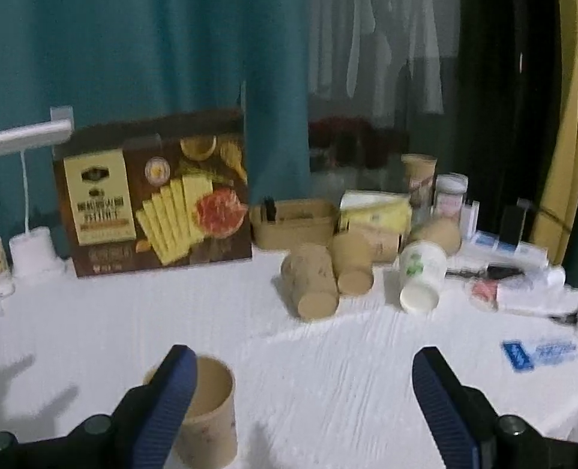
Q1. How much distance separates the camera from the spot at pixel column 195, row 264? Answer in a sentence.
A1. The photo places the spot at pixel column 195, row 264 at a depth of 63.6 cm.

Q2. How much distance separates the camera from the spot at pixel column 426, row 180? Answer in a sentence.
A2. The photo places the spot at pixel column 426, row 180 at a depth of 70.7 cm.

Q3. How much distance separates the camera from the spot at pixel column 209, row 386? Answer in a sentence.
A3. The photo places the spot at pixel column 209, row 386 at a depth of 29.3 cm.

Q4. How much distance separates the camera from the spot at pixel column 277, row 182? Answer in a sentence.
A4. The photo places the spot at pixel column 277, row 182 at a depth of 72.8 cm.

Q5. How much distance separates the camera from the spot at pixel column 322, row 287? Answer in a sentence.
A5. The photo places the spot at pixel column 322, row 287 at a depth of 45.6 cm.

Q6. How much distance separates the camera from the spot at pixel column 568, row 314? Answer in a sentence.
A6. The photo places the spot at pixel column 568, row 314 at a depth of 40.9 cm.

